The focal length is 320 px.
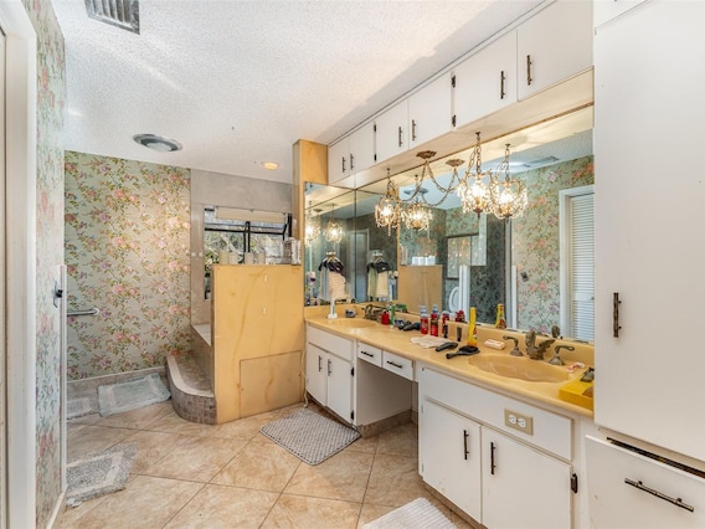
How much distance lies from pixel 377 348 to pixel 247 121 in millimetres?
2122

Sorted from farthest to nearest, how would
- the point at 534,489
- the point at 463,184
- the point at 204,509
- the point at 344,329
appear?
the point at 344,329 → the point at 463,184 → the point at 204,509 → the point at 534,489

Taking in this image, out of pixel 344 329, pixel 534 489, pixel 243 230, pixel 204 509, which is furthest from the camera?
pixel 243 230

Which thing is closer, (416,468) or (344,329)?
(416,468)

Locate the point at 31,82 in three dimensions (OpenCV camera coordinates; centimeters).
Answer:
(-125, -71, 132)

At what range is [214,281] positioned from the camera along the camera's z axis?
273cm

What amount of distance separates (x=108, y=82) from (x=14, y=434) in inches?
82.3

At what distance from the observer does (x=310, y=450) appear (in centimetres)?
229

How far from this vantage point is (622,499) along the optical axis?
0.94 m

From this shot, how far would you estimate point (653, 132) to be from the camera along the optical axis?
878 mm

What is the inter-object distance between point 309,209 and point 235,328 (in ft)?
4.21

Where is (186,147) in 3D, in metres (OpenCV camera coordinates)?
(-1.67, -1.19, 3.35)

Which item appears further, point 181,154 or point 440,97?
point 181,154

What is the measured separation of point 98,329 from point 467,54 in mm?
4355

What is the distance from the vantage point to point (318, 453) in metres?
2.24

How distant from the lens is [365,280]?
3247 mm

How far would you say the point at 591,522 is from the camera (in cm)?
102

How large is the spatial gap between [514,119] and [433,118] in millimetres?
492

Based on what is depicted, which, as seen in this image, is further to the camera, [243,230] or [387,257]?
[243,230]

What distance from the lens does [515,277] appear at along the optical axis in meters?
1.99

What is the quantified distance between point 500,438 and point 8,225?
214cm

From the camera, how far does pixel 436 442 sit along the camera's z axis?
5.55ft

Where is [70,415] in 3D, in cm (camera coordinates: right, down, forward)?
(-247, 133, 296)
